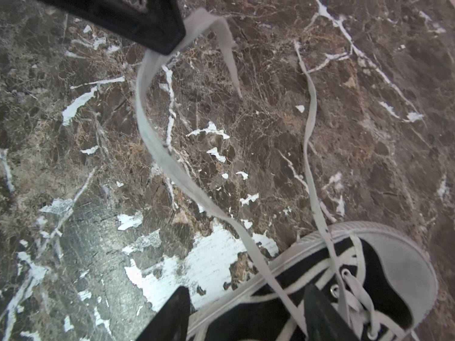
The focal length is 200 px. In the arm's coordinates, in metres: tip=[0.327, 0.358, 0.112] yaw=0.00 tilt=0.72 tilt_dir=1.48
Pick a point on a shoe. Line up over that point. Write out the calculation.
Shoe: at (246, 325)
Going straight down, the gripper lands at: (235, 266)
Offset right in the picture ~ 0.005 m
Offset up in the picture ~ -0.024 m
Picture right, in the arm's axes = (cos(yaw), sin(yaw)) = (cos(0.00), sin(0.00)) = (1.000, 0.000)
Picture up, in the arm's axes = (-sin(yaw), cos(yaw)) = (0.000, 1.000)
Move = offset right * picture right + offset up * picture up = 0.005 * (1.000, 0.000) + (-0.024) * (0.000, 1.000) = (0.005, -0.024) m
Goal = tip + move = (0.327, 0.358) + (0.005, -0.024) = (0.332, 0.334) m
Distance to move = sqrt(0.005**2 + (-0.024)**2) = 0.025 m
Lined up before the move (within 0.02 m)? 0.025 >= 0.02, so no
